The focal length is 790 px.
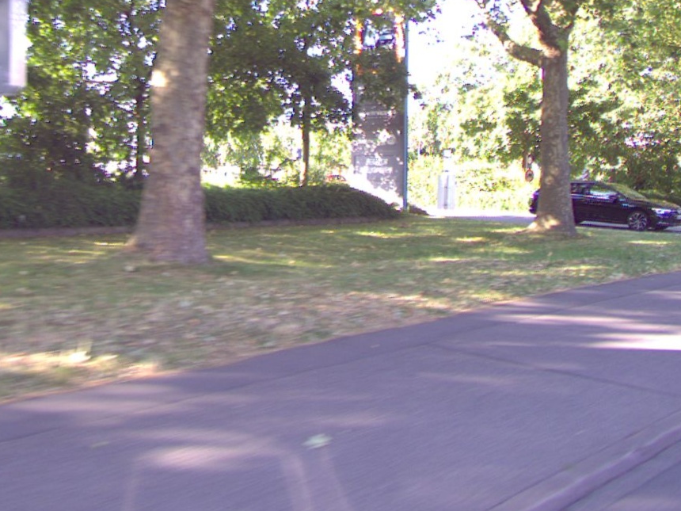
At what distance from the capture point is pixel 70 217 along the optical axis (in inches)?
689

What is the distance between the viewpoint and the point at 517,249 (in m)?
18.0

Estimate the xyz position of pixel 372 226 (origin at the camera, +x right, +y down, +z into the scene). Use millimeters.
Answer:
(792, -758, 21761)

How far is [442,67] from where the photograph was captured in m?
68.3

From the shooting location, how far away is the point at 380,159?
29.8 meters

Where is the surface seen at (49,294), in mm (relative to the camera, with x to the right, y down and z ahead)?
(-3174, 443, 8292)

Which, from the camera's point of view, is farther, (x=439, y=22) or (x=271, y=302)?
(x=439, y=22)

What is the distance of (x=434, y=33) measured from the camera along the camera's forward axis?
86.9 feet

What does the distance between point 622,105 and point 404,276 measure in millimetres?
36502

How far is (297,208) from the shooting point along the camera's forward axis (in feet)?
78.5

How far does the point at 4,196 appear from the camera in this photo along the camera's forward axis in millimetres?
16265

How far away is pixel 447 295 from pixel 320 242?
8.42 meters

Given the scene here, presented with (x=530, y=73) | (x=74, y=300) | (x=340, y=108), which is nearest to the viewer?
(x=74, y=300)

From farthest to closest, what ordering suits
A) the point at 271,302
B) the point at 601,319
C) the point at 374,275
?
the point at 374,275 > the point at 601,319 > the point at 271,302

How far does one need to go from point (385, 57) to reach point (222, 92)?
17.0 ft

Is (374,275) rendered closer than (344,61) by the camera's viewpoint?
Yes

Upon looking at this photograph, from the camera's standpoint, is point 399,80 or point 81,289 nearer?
point 81,289

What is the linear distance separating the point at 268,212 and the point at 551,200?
7486 mm

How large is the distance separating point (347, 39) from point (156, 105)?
62.0ft

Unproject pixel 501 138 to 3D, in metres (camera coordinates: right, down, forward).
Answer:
(7.21, -5.25, 38.10)

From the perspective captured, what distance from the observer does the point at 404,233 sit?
2031 cm

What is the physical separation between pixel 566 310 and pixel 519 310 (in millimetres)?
524

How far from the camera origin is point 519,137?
123 feet
